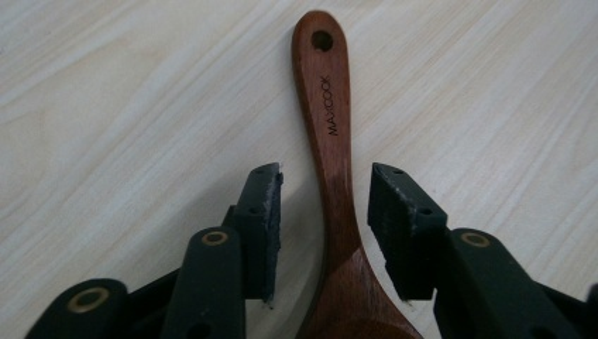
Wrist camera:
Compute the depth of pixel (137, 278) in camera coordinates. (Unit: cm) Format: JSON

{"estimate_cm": 11.8}

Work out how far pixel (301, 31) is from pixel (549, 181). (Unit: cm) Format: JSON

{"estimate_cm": 12.9}

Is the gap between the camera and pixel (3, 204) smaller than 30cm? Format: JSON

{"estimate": true}

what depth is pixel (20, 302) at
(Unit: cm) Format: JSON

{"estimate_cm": 11.4}

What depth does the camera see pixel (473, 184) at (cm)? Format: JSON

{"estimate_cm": 13.4}

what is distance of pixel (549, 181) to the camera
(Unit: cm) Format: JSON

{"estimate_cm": 13.7}

